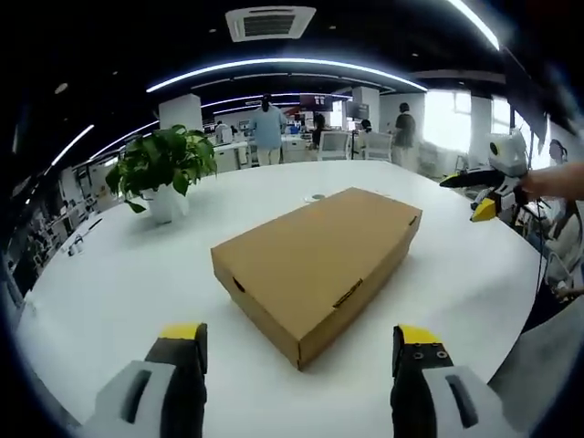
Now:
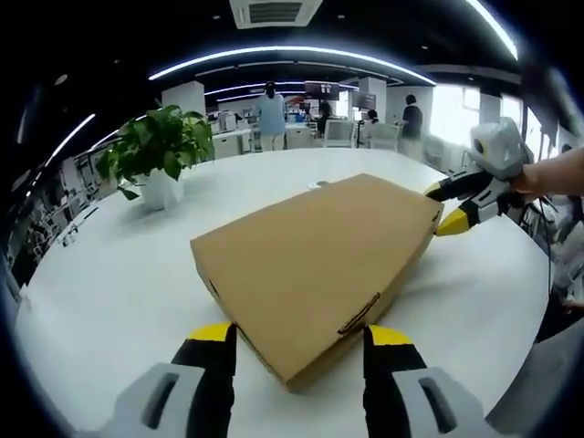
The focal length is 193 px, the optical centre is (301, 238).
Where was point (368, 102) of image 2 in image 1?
[361, 112]
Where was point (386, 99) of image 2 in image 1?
[379, 108]
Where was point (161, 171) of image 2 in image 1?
[168, 186]
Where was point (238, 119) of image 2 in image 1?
[234, 132]
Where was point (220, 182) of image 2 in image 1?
[222, 196]
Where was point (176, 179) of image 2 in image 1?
[184, 194]
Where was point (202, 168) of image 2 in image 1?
[204, 183]
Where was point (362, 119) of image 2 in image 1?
[356, 128]
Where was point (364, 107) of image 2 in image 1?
[357, 117]
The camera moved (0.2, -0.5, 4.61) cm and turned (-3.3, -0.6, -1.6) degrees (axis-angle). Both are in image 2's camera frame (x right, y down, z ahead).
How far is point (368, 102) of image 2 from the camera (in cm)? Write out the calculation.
Same point in image 1: (361, 112)
Lens distortion: too large to triangulate
Depth ≈ 278.8 cm
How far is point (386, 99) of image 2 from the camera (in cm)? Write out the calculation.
Same point in image 1: (379, 108)
Lens distortion: too large to triangulate
Depth ≈ 444.1 cm
